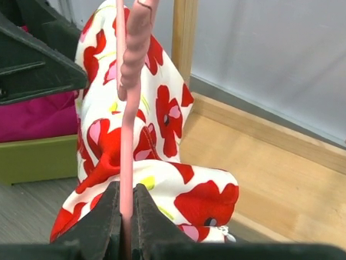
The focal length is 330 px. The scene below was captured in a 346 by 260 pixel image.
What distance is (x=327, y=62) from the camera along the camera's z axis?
671 millimetres

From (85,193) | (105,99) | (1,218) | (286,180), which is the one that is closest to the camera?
(85,193)

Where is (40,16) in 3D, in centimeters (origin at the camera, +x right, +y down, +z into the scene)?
(-12.0, -10.2, 29.2)

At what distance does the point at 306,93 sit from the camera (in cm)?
73.8

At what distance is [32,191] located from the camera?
63.8cm

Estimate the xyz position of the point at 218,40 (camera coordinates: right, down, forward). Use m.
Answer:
(0.098, -0.200, 0.777)

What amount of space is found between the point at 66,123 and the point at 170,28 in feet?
1.382

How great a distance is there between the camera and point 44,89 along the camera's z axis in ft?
0.819

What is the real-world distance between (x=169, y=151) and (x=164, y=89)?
5.0 cm

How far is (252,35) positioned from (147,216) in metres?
0.682

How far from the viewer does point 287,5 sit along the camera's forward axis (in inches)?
25.37

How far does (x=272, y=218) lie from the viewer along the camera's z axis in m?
0.617

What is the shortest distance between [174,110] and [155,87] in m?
0.033

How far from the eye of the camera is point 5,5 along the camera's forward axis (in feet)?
0.925

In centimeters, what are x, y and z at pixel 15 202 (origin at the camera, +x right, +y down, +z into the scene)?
(-31.5, 14.4, 62.1)

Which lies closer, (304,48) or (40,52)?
(40,52)

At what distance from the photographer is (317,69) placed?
0.690 meters

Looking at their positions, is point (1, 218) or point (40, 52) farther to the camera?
point (1, 218)

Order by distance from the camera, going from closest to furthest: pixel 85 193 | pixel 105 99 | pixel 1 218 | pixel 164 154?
pixel 85 193 < pixel 105 99 < pixel 164 154 < pixel 1 218

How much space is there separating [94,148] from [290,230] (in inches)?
19.32

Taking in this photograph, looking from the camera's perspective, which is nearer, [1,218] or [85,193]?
[85,193]

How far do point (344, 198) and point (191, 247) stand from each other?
0.702 meters

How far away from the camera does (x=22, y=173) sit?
595mm
